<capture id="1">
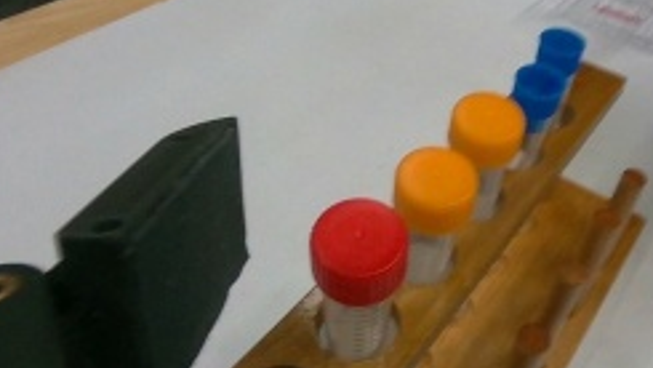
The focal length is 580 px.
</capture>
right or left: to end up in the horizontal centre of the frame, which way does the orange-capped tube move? left
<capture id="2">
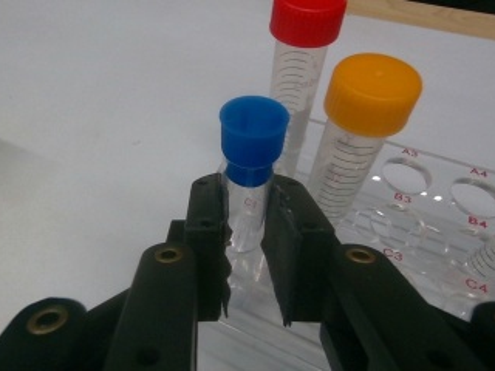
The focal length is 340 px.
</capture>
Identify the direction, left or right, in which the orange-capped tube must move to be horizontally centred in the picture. left
